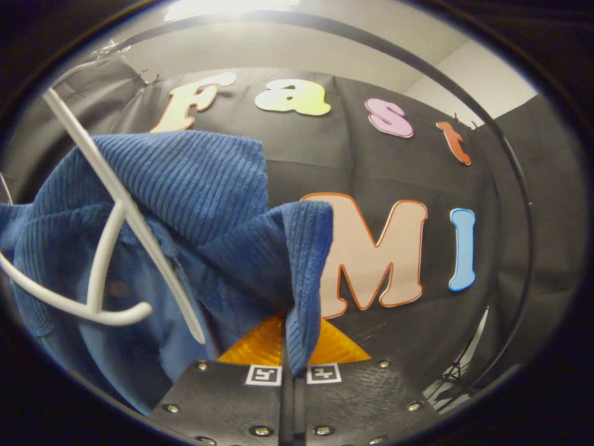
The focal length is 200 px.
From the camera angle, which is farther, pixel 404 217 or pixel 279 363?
pixel 404 217

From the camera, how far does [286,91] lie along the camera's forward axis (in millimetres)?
527

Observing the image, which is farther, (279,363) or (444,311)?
(444,311)

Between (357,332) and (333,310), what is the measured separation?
0.099 metres

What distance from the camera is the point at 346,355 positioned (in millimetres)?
75

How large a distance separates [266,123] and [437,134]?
28.35 inches

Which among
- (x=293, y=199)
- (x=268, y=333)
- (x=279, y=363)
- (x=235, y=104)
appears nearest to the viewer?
(x=279, y=363)

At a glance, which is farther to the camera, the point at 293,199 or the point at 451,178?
the point at 451,178

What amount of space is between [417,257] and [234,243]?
47.4 centimetres

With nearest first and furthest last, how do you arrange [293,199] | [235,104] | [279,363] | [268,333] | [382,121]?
1. [279,363]
2. [268,333]
3. [293,199]
4. [235,104]
5. [382,121]

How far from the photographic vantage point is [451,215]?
479mm

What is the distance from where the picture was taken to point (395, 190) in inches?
18.32

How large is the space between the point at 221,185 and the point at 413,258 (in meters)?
0.479

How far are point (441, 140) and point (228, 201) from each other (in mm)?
909

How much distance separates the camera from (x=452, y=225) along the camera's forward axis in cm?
47.3

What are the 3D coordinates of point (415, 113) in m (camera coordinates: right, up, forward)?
(0.531, 0.556, 0.629)

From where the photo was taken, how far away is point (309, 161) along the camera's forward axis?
1.461ft

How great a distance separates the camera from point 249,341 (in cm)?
8.8

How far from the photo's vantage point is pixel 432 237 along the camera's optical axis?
45.0cm

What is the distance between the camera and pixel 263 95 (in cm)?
50.6

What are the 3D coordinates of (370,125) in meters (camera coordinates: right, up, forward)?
(0.244, 0.367, 0.547)

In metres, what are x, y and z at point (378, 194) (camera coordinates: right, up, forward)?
(0.202, 0.081, 0.451)

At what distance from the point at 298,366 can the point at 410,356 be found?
1.884 ft
